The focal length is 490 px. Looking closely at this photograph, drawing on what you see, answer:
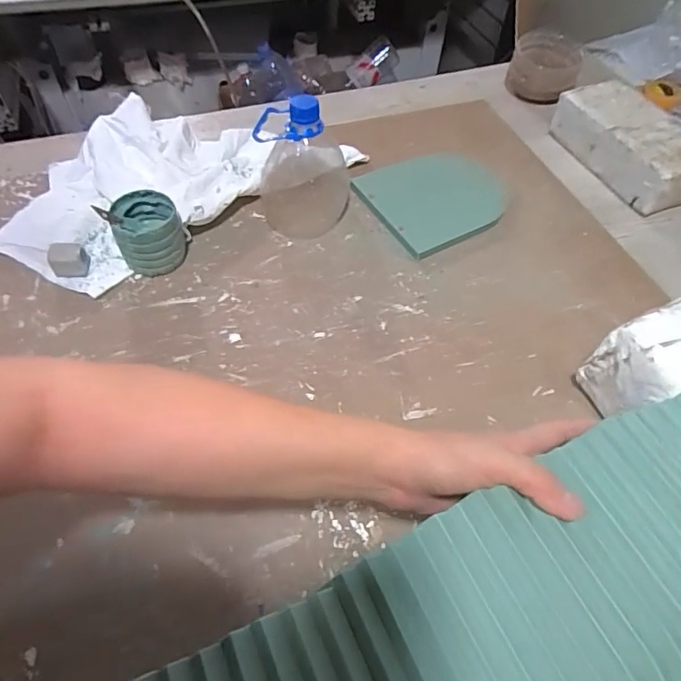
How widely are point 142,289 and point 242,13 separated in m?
1.67

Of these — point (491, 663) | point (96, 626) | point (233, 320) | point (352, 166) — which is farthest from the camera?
point (352, 166)

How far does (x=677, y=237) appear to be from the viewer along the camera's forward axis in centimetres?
59.7

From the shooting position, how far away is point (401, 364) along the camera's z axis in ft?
1.59

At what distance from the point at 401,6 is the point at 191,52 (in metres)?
0.69

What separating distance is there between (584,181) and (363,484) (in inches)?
22.72

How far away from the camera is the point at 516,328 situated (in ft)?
1.68

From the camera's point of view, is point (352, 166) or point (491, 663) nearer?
point (491, 663)

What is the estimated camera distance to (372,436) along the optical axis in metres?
0.30

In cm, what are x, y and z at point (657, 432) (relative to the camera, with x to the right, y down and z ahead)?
(20.3, 5.9, 31.6)

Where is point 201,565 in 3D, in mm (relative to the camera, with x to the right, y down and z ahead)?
(-104, 168, 371)

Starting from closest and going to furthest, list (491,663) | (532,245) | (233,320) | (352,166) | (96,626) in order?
(491,663), (96,626), (233,320), (532,245), (352,166)

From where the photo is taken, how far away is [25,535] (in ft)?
1.24

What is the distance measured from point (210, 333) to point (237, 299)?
0.05 metres

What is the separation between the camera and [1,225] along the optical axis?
0.57m

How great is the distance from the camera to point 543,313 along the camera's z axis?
525mm

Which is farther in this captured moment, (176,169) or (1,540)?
(176,169)

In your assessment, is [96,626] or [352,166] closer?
[96,626]

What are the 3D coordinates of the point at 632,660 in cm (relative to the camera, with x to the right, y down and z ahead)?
(14.7, 16.1, 24.9)

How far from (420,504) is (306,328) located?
0.24 m

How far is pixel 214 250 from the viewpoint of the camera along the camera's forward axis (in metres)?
0.57

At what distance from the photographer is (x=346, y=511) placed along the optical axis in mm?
399

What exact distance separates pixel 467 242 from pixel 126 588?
1.580 feet
